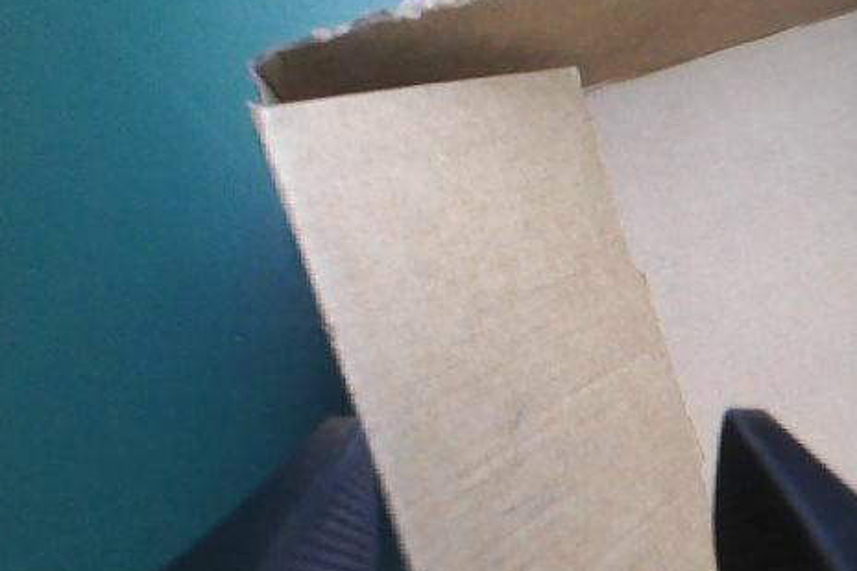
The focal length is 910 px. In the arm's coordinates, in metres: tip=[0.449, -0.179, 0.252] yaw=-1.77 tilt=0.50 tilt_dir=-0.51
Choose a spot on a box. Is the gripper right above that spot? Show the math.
Box: pixel (643, 165)
Spot straight below the gripper: (459, 399)
Error right in the image ≈ 0.063 m
Error up in the image ≈ 0.076 m
Image right, in the arm's axes = (cos(yaw), sin(yaw)) = (cos(-1.77), sin(-1.77)) = (-0.198, -0.980)
Image up, in the arm's axes = (-sin(yaw), cos(yaw)) = (0.980, -0.198)
Move = error right × image right + error up × image up = 0.063 × (-0.198, -0.980) + 0.076 × (0.980, -0.198) = (0.062, -0.077) m
Goal = tip + move = (0.449, -0.179) + (0.062, -0.077) = (0.511, -0.256) m
Distance to move = √(0.062² + (-0.077)²) = 0.099 m
Lined up (within 0.02 m)? 0.099 ≥ 0.02, so no
